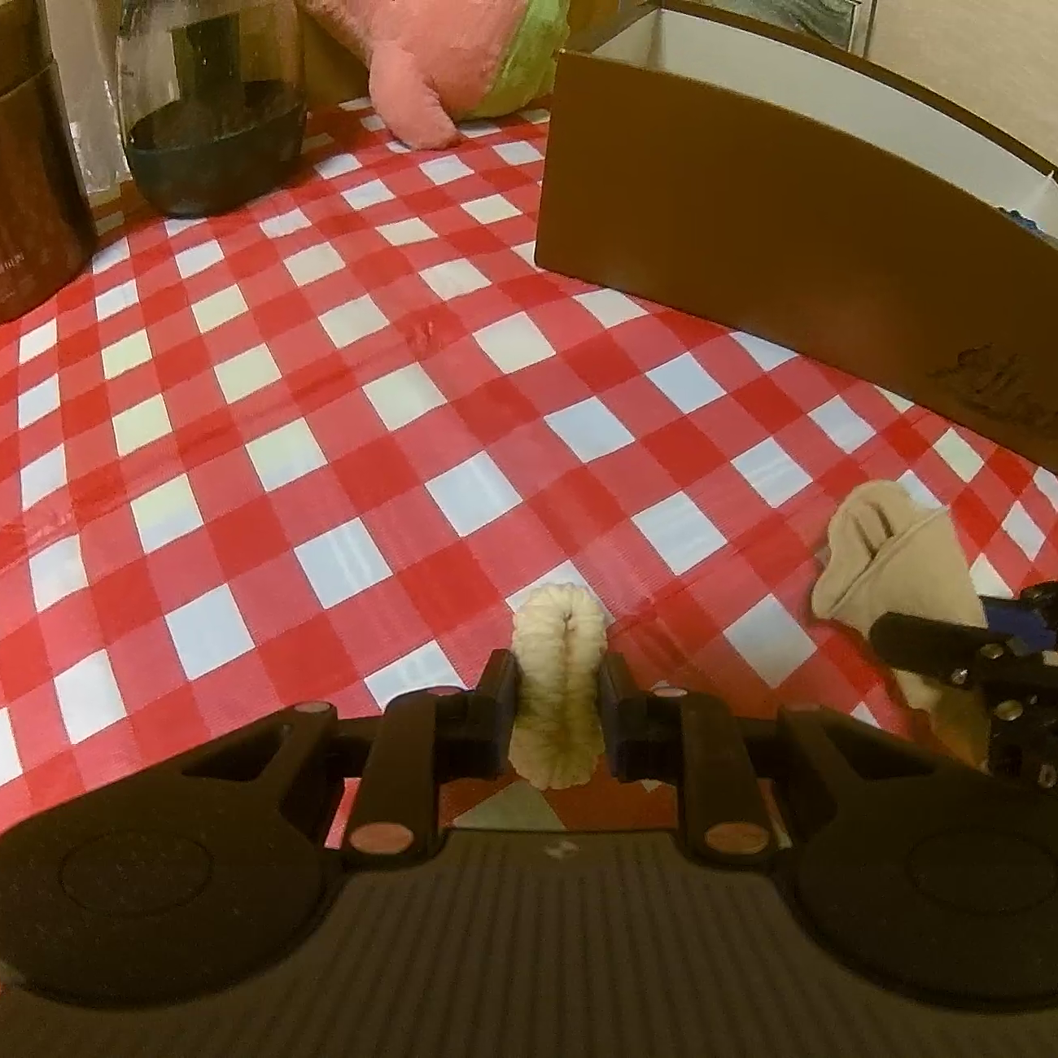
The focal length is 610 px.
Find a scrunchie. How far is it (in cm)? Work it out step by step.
Pixel: (557, 684)
Endpoints: (553, 789), (563, 583)
Size in the image = √((563 − 553)² + (789 − 583)²) = 206 px
Real size ≈ 5.6 cm
Depth = focal length × real size ÷ size in the image = 610 × 5.6 ÷ 206 = 16.6 cm
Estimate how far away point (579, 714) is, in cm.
15.1
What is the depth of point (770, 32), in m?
0.307
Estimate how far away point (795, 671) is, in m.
0.198
